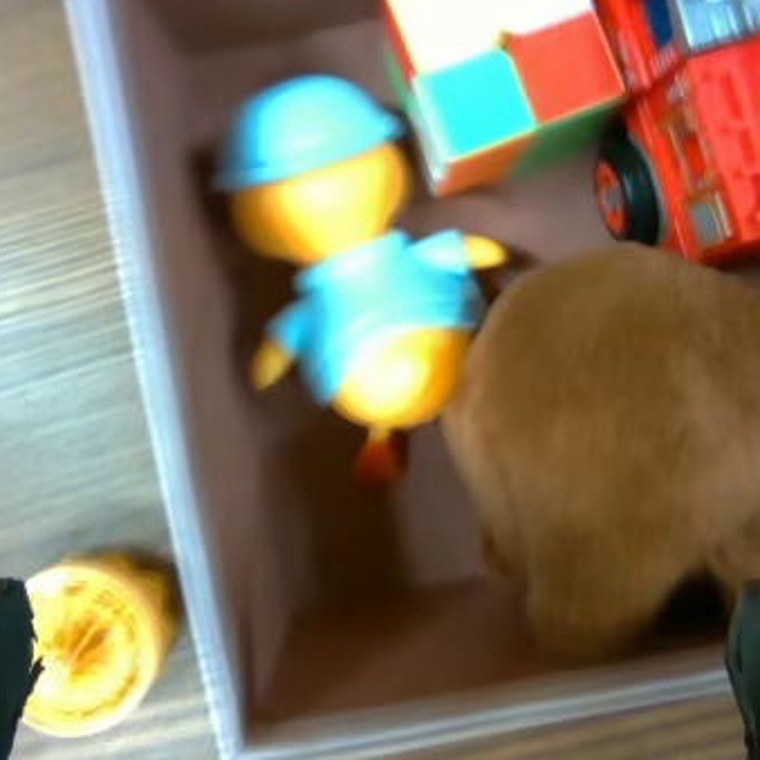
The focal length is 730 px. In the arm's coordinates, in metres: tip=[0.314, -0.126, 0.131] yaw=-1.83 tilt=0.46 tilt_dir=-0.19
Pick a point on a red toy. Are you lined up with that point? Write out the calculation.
Red toy: pixel (754, 153)
Where the gripper would land: (397, 464)
Error right in the image ≈ 0.084 m
Error up in the image ≈ 0.083 m
Image right, in the arm's axes = (cos(yaw), sin(yaw)) = (cos(-1.83), sin(-1.83)) = (-0.256, -0.967)
Image up, in the arm's axes = (-sin(yaw), cos(yaw)) = (0.967, -0.256)
Move = error right × image right + error up × image up = 0.084 × (-0.256, -0.967) + 0.083 × (0.967, -0.256) = (0.059, -0.102) m
New position = tip + move = (0.314, -0.126) + (0.059, -0.102) = (0.373, -0.228) m
Distance to move = √(0.059² + (-0.102)²) = 0.118 m
Lined up (within 0.02 m)? 0.118 ≥ 0.02, so no
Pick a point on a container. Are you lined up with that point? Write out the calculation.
Container: pixel (301, 568)
Where the gripper would land: (397, 464)
Error right in the image ≈ -0.032 m
Error up in the image ≈ -0.035 m
Image right, in the arm's axes = (cos(yaw), sin(yaw)) = (cos(-1.83), sin(-1.83)) = (-0.256, -0.967)
Image up, in the arm's axes = (-sin(yaw), cos(yaw)) = (0.967, -0.256)
Move = error right × image right + error up × image up = -0.032 × (-0.256, -0.967) + (-0.035) × (0.967, -0.256) = (-0.026, 0.040) m
New position = tip + move = (0.314, -0.126) + (-0.026, 0.040) = (0.288, -0.086) m
Distance to move = √((-0.026)² + 0.040²) = 0.048 m
Lined up (within 0.02 m)? 0.048 ≥ 0.02, so no
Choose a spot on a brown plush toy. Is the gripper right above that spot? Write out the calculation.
Brown plush toy: pixel (675, 424)
Where the gripper would land: (397, 464)
Error right in the image ≈ 0.065 m
Error up in the image ≈ 0.019 m
Image right, in the arm's axes = (cos(yaw), sin(yaw)) = (cos(-1.83), sin(-1.83)) = (-0.256, -0.967)
Image up, in the arm's axes = (-sin(yaw), cos(yaw)) = (0.967, -0.256)
Move = error right × image right + error up × image up = 0.065 × (-0.256, -0.967) + 0.019 × (0.967, -0.256) = (0.002, -0.068) m
New position = tip + move = (0.314, -0.126) + (0.002, -0.068) = (0.316, -0.194) m
Distance to move = √(0.002² + (-0.068)²) = 0.068 m
Lined up (within 0.02 m)? 0.068 ≥ 0.02, so no
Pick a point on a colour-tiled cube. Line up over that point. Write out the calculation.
Colour-tiled cube: pixel (505, 77)
Where the gripper would land: (397, 464)
Error right in the image ≈ 0.028 m
Error up in the image ≈ 0.108 m
Image right, in the arm's axes = (cos(yaw), sin(yaw)) = (cos(-1.83), sin(-1.83)) = (-0.256, -0.967)
Image up, in the arm's axes = (-sin(yaw), cos(yaw)) = (0.967, -0.256)
Move = error right × image right + error up × image up = 0.028 × (-0.256, -0.967) + 0.108 × (0.967, -0.256) = (0.097, -0.055) m
New position = tip + move = (0.314, -0.126) + (0.097, -0.055) = (0.411, -0.181) m
Distance to move = √(0.097² + (-0.055)²) = 0.112 m
Lined up already (within 0.02 m)? 0.112 ≥ 0.02, so no
